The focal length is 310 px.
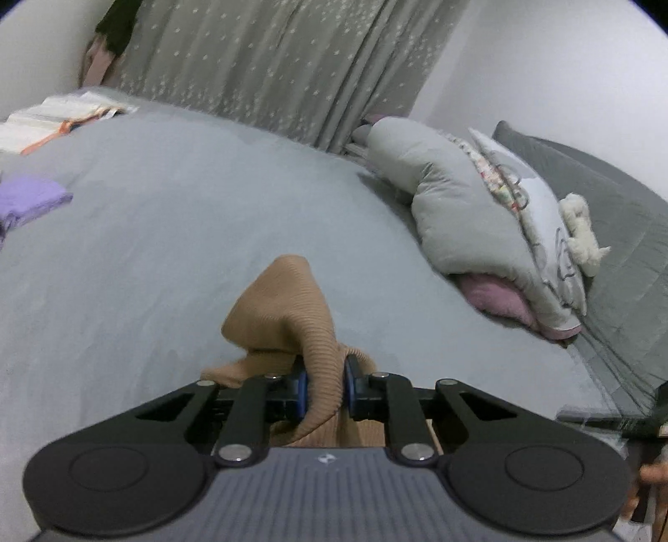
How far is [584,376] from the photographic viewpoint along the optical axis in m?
0.661

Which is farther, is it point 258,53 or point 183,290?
point 258,53

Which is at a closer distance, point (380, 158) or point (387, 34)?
point (380, 158)

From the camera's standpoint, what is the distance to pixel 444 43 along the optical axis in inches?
74.31

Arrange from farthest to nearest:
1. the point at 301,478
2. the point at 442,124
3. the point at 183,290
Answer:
the point at 442,124, the point at 183,290, the point at 301,478

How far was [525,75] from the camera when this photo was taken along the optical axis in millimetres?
1333

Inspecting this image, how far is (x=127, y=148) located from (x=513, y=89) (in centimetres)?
213.2

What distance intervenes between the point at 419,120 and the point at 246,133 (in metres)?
1.855

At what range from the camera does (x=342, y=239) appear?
662mm

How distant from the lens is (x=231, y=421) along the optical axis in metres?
0.073

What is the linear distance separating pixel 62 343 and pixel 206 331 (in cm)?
16.4

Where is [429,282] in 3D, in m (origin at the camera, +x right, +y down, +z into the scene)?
(0.236, -0.012, 0.687)

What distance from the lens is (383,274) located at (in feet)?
2.026

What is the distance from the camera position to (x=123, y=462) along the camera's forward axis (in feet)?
0.156

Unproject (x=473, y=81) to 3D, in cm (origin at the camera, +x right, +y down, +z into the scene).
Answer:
(114.0, -159.9, 181.5)

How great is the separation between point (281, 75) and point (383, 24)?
2.995ft

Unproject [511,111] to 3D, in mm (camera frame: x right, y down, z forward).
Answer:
(1169, -1121, 1472)

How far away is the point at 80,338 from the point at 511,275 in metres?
0.803

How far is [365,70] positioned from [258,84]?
83.1cm

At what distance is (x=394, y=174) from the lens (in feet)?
3.344

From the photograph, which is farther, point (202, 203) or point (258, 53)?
point (258, 53)

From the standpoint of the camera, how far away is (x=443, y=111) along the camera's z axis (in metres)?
2.159

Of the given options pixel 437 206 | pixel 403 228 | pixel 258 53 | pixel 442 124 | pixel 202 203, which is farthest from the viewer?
pixel 442 124
